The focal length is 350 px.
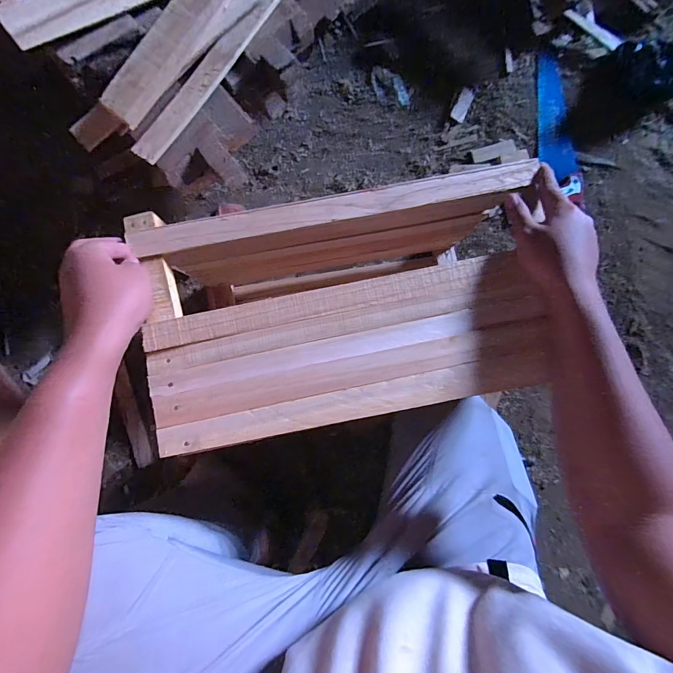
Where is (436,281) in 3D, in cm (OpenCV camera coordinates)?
(12.1, -6.7, 42.4)

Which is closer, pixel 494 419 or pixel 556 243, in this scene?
pixel 556 243

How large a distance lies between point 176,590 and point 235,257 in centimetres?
55.0

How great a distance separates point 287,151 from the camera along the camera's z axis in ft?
2.558

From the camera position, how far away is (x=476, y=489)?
50.2cm

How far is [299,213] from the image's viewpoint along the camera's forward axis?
43.9cm

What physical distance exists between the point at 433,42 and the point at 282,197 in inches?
19.12

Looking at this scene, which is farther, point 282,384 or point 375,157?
point 375,157

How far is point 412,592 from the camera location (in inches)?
13.68

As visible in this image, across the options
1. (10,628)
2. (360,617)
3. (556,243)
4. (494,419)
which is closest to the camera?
(10,628)

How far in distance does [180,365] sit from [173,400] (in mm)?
41

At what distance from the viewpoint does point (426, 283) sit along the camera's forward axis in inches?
16.64

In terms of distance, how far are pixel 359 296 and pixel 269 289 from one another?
15.48 inches

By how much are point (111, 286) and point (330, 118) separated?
676 millimetres

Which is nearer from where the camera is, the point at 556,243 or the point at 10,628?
the point at 10,628

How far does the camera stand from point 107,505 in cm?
68.8

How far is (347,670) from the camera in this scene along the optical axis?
26.3 centimetres

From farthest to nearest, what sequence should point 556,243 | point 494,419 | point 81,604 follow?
point 494,419 > point 556,243 > point 81,604

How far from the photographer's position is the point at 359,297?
16.59 inches

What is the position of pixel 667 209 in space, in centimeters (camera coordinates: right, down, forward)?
(72.7, -28.0, 76.3)

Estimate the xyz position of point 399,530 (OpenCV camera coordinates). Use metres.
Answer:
(0.082, 0.253, 0.456)

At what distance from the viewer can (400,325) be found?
422mm

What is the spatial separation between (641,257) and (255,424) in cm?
91.0
